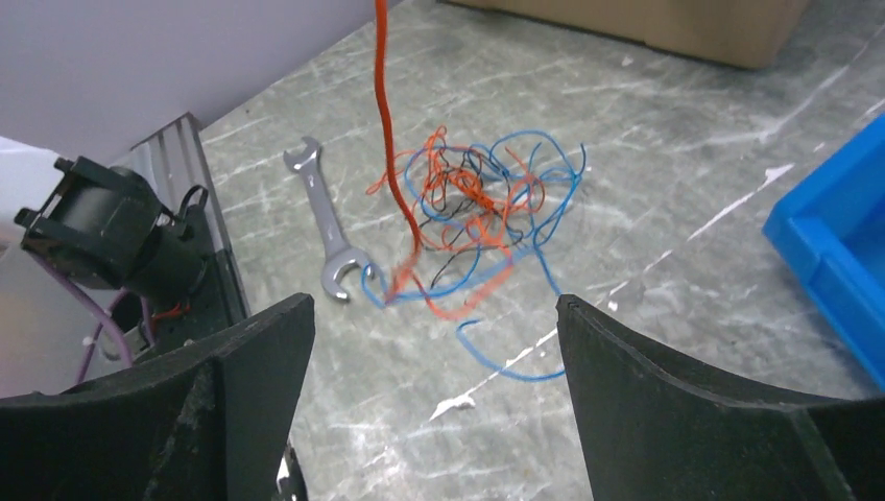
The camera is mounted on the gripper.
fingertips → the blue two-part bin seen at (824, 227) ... 24 cm
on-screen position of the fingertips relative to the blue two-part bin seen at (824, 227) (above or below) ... below
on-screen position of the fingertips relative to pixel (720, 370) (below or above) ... above
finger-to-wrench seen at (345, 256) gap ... 28 cm
